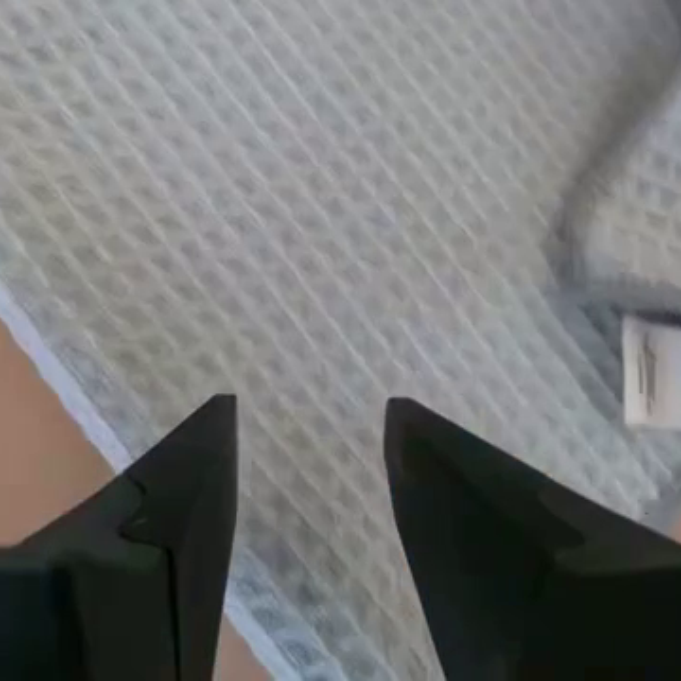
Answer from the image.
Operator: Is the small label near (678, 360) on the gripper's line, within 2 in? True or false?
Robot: False
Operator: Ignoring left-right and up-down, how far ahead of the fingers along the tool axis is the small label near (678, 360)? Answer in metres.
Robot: 0.042
